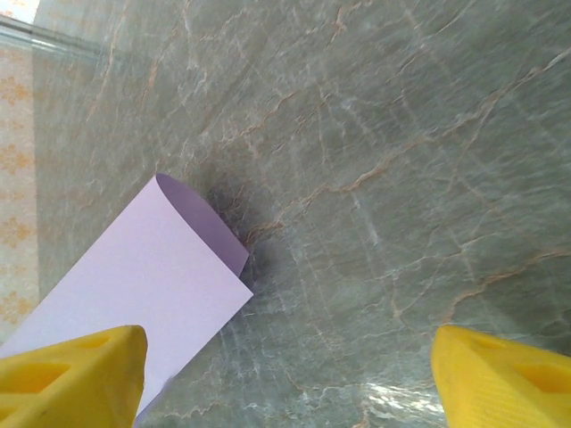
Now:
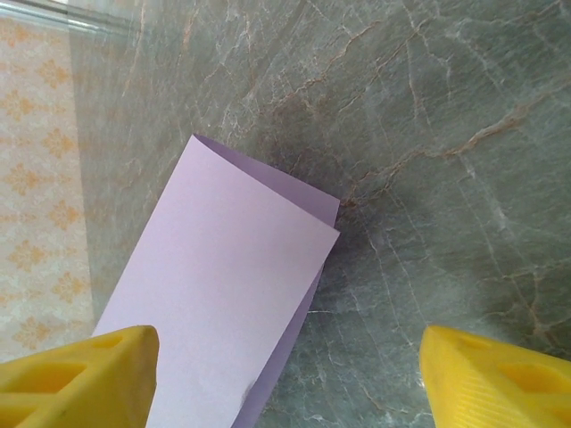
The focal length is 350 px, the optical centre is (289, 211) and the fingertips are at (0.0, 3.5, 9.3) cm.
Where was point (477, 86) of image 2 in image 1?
[360, 144]
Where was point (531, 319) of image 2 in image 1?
[392, 307]
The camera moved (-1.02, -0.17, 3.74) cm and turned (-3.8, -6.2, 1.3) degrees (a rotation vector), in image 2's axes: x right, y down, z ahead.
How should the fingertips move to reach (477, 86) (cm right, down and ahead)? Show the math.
Match in image 1: (360, 144)
Lens distortion: small
With the camera's turn undone = (360, 144) rotated by (3.8, 6.2, -1.3) degrees = (400, 115)
Parallax in x = 400 − 477 = -77 px
Pixels from centre = 400 − 289 = 111 px
Depth = (focal length × move right − pixels from centre × move ahead) / parallax = (350 × (-1.02) − 111 × 3.74) / (-77) = (-357 − 415.14) / (-77) = -772.14 / (-77) = 10.0 cm
Right of the camera = (x − centre x) × depth / focal length = (477 − 289) × 10.0 / 350 = 5.4 cm
Down from the camera = (y − centre y) × depth / focal length = (86 − 211) × 10.0 / 350 = -3.6 cm
Offset = (right, down, depth) − fingertips = (5.4, -3.6, 10.0) − (0.0, 3.5, 9.3) = (5.4, -7.1, 0.7) cm
Would closing now pinch that exact spot? no
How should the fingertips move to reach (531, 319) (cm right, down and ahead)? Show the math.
Match in image 1: (392, 307)
Lens distortion: small
With the camera's turn undone = (392, 307) rotated by (3.8, 6.2, -1.3) degrees = (435, 283)
Parallax in x = 435 − 531 = -96 px
Pixels from centre = 435 − 289 = 146 px
Depth = (focal length × move right − pixels from centre × move ahead) / parallax = (350 × (-1.02) − 146 × 3.74) / (-96) = (-357 − 546.04) / (-96) = -903.04 / (-96) = 9.4 cm
Right of the camera = (x − centre x) × depth / focal length = (531 − 289) × 9.4 / 350 = 6.5 cm
Down from the camera = (y − centre y) × depth / focal length = (319 − 211) × 9.4 / 350 = 2.9 cm
Offset = (right, down, depth) − fingertips = (6.5, 2.9, 9.4) − (0.0, 3.5, 9.3) = (6.5, -0.6, 0.1) cm
Would closing now pinch that exact spot? no
